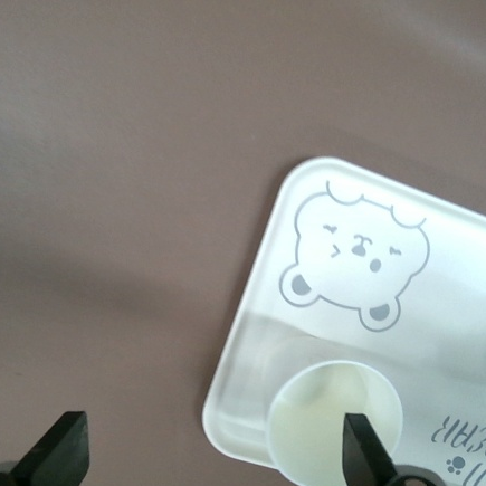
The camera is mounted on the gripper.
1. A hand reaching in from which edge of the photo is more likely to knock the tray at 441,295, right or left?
Right
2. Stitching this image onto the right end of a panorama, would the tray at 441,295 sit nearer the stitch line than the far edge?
No
